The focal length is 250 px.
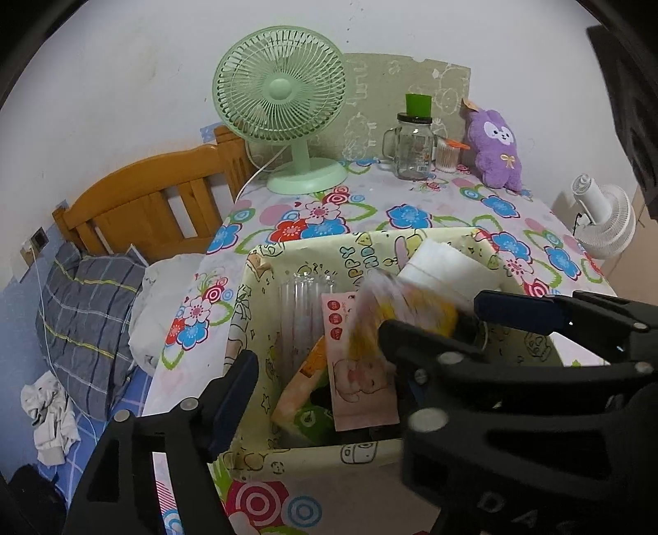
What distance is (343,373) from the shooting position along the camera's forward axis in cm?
14.5

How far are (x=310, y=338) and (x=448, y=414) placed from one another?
0.481ft

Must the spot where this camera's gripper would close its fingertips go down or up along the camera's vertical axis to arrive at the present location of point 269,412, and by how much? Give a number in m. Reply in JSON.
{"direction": "down", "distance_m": 0.046}

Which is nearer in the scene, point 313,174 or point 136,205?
point 313,174

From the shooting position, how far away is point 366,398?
0.459 ft

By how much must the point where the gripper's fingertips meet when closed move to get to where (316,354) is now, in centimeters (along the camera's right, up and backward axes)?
(-0.9, -0.9, -3.0)

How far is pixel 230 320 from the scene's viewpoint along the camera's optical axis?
26.5 cm

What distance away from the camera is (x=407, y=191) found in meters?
0.443

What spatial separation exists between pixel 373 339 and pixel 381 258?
75 millimetres

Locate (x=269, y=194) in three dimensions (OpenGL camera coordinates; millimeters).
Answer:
(-124, 188, -474)

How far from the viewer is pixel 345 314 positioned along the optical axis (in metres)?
0.163

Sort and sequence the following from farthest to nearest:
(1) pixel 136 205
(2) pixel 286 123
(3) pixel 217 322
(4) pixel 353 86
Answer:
1. (1) pixel 136 205
2. (4) pixel 353 86
3. (2) pixel 286 123
4. (3) pixel 217 322

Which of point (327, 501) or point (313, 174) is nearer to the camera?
point (327, 501)

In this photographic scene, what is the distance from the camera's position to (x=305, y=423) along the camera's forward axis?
0.449ft

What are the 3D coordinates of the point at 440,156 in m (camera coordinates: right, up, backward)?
(0.258, 0.311, -0.503)

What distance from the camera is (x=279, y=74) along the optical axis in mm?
261

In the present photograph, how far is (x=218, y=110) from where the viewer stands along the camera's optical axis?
30.5 centimetres

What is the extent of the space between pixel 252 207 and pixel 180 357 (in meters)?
0.309

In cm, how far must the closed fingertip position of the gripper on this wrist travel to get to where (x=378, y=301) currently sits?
4.1

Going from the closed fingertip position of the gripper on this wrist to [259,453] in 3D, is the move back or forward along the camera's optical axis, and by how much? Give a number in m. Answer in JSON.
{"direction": "back", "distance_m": 0.038}

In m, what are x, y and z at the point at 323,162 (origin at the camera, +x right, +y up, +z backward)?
(-0.019, 0.278, -0.516)

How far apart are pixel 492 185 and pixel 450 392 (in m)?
0.580

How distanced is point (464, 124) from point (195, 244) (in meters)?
0.852

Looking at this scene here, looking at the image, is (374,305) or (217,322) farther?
(217,322)

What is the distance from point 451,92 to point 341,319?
2.071 ft

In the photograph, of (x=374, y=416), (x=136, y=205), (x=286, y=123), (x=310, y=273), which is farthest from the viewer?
(x=136, y=205)

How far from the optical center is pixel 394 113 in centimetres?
48.8
